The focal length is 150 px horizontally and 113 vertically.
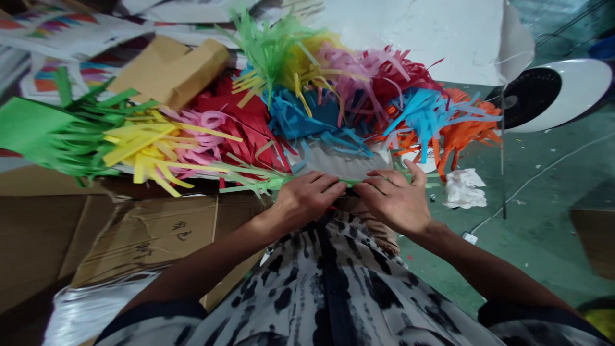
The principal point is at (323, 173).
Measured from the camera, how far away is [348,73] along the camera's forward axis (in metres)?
0.25

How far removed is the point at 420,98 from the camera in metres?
0.27

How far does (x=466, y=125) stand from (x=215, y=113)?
43.2 cm

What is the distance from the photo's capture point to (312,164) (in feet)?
1.01

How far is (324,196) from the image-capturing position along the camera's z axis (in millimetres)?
213

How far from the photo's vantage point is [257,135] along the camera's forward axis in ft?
0.95

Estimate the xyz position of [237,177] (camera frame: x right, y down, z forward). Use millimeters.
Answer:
(-161, 9, 282)

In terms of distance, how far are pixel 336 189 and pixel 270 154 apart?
16.0cm

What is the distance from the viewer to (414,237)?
0.720 feet

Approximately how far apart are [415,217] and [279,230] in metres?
0.19

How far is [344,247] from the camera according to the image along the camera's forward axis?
0.37 meters

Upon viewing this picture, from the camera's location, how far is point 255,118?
0.28 metres

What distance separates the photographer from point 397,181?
22.4 centimetres

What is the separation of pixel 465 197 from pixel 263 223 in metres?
0.33

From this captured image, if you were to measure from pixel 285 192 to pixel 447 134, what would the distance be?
1.064 feet

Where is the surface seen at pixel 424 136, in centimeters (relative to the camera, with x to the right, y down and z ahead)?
(18.8, -9.2, 28.0)

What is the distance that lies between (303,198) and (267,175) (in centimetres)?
11.2

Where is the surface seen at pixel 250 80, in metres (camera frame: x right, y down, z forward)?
(-0.135, -0.230, 0.282)
